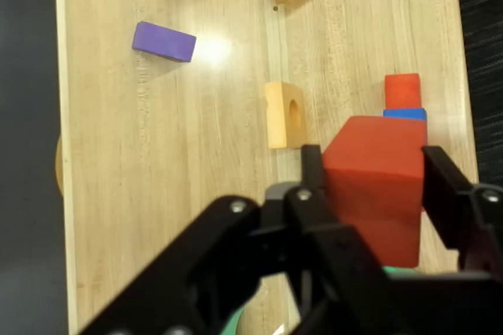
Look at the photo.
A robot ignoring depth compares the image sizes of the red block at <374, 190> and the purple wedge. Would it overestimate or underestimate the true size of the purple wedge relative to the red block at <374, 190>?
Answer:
underestimate
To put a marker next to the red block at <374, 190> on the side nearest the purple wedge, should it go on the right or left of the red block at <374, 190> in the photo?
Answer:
left
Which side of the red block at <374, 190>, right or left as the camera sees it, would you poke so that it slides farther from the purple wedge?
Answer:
left
